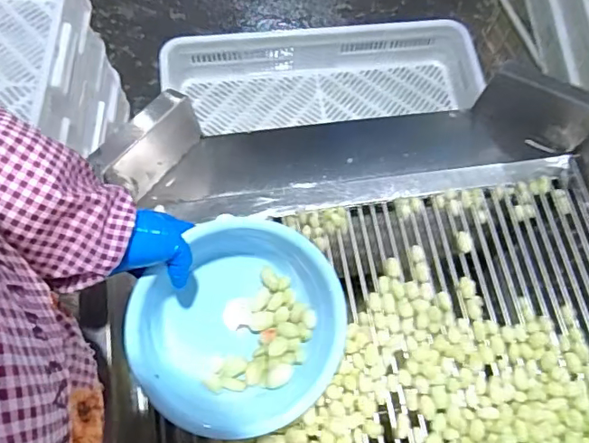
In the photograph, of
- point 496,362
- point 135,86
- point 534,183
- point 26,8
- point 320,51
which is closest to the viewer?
point 496,362

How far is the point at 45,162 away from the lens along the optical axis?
0.407 m

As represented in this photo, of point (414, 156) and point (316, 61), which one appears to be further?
point (316, 61)

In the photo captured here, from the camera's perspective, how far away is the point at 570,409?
591 mm

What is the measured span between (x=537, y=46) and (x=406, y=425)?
999 mm

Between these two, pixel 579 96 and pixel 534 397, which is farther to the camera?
pixel 579 96

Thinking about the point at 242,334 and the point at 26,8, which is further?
the point at 26,8

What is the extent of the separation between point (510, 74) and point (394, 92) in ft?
1.065

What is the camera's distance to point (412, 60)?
1.041 metres

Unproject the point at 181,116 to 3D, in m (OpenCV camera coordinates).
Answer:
(-0.165, -0.153, 0.782)

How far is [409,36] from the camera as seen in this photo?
3.309 ft

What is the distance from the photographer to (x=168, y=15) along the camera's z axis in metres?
1.549

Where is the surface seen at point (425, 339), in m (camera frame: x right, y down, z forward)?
(0.162, 0.147, 0.637)

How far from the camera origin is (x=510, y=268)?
68.2 centimetres

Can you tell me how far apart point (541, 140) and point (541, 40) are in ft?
1.930

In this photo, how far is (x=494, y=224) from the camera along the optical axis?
710 millimetres

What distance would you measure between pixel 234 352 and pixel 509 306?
354 mm

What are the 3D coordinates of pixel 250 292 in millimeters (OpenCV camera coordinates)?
(-49, 80, 590)

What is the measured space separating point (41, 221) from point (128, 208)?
0.074 m

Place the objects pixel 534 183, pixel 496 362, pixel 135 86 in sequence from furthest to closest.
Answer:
pixel 135 86
pixel 534 183
pixel 496 362

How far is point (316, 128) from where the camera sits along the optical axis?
82.0 centimetres

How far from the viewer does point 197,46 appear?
97.6 cm

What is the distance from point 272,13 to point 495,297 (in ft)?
3.880
